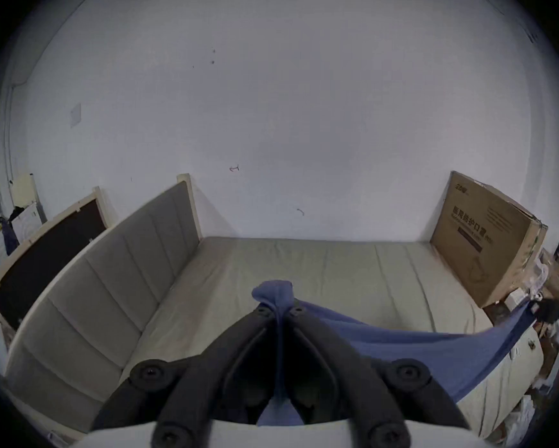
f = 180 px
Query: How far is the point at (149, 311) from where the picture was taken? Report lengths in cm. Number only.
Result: 53.3
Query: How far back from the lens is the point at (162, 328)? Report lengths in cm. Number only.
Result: 50.0
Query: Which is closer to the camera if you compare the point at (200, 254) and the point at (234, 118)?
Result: point at (234, 118)
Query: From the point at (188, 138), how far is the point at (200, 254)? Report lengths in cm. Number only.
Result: 60.0
